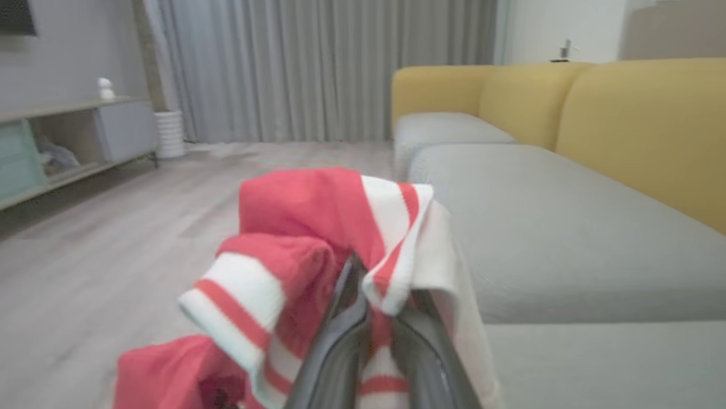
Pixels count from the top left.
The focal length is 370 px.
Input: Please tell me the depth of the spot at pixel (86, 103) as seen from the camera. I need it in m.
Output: 2.186
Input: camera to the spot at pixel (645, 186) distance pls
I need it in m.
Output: 0.955
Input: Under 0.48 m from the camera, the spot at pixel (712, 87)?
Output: no
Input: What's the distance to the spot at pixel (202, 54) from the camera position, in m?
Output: 3.504
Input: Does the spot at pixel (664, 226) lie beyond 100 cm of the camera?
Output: no
